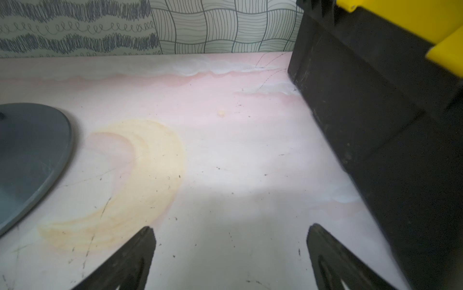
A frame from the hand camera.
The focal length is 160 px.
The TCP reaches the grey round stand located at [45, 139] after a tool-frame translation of 215 mm to the left, 7 mm up and 106 mm forward.
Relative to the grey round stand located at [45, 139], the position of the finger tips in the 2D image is lower.
